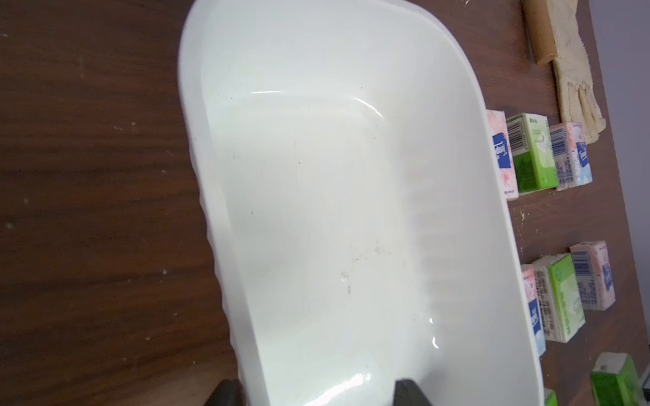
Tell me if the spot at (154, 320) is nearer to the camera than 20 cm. yes
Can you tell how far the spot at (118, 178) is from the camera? approx. 12.8 cm
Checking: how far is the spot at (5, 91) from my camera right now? approx. 11.4 cm
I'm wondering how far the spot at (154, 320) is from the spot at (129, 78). approx. 10.3 cm
